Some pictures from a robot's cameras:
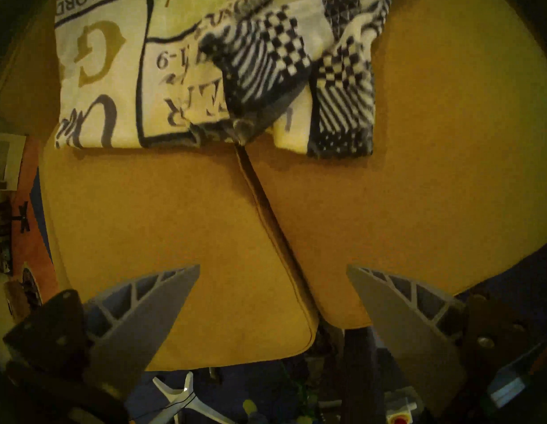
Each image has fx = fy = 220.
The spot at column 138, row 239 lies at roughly 35.4 cm from the camera.
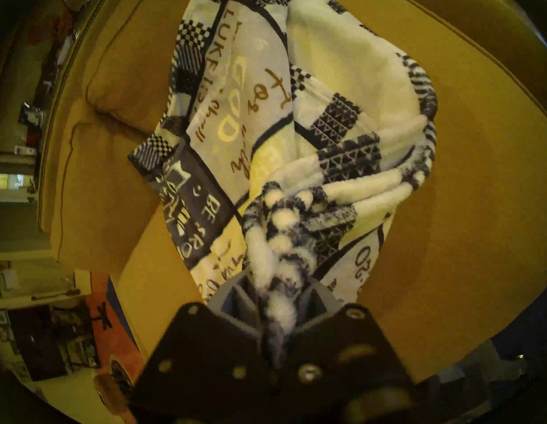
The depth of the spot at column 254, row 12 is 27.0 cm.
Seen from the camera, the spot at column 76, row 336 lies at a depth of 299.7 cm.
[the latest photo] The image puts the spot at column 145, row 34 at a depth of 35.4 cm.
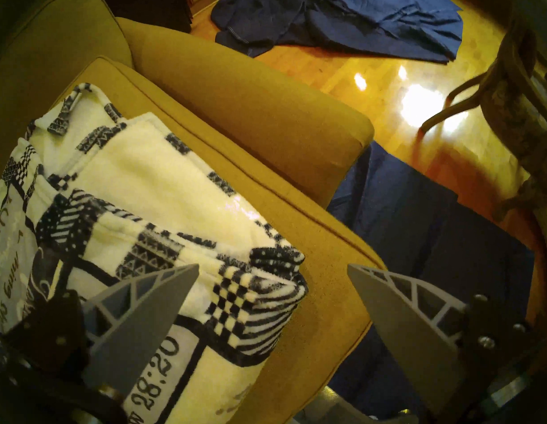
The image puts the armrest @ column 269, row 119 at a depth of 35.0 cm.
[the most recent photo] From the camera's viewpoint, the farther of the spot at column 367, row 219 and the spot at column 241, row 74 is the spot at column 367, row 219.
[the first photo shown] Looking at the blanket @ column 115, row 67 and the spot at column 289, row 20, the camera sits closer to the spot at column 289, row 20.
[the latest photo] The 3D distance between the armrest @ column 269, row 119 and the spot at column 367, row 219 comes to 70.4 cm.
